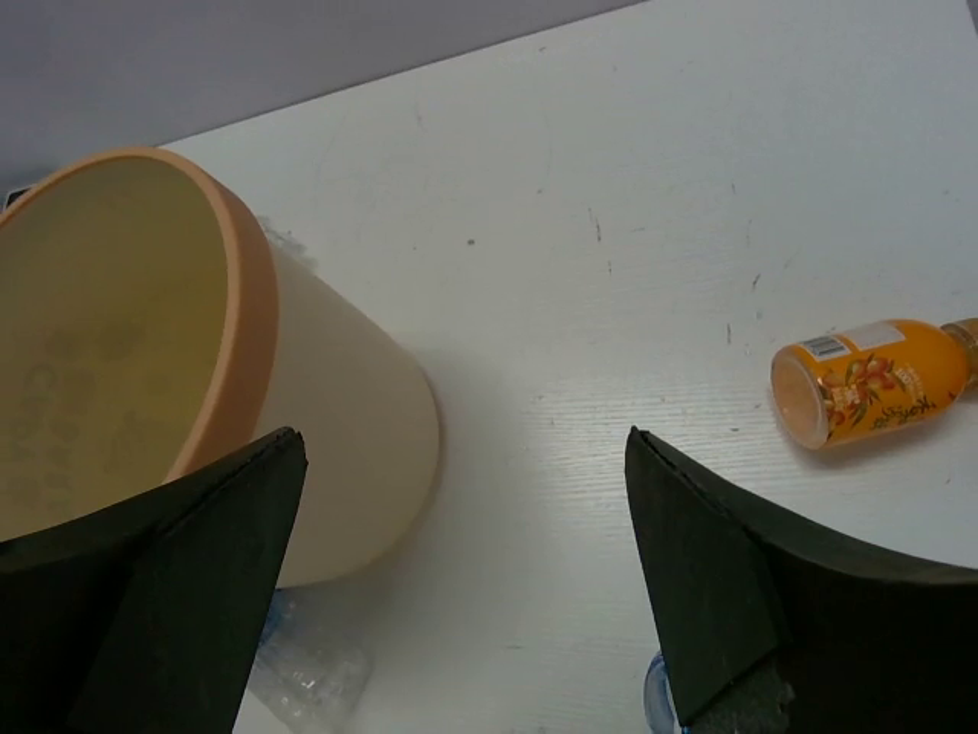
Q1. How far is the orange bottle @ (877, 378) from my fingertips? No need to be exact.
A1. Approximately 27 centimeters.

